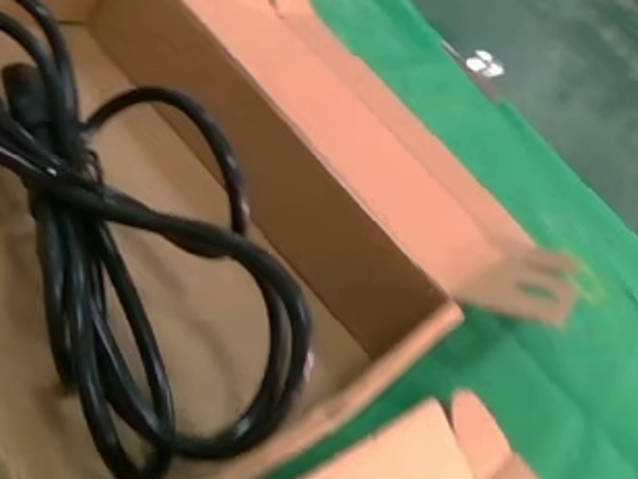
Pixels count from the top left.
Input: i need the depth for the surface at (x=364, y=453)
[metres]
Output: 0.262 metres
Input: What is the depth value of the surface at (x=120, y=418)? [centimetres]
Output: 25.4 centimetres
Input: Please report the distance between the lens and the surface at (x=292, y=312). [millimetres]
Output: 240 millimetres
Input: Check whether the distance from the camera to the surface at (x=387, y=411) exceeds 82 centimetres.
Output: no
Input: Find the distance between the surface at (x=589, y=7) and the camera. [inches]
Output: 189.9 inches
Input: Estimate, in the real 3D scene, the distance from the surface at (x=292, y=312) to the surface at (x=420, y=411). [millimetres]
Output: 92 millimetres
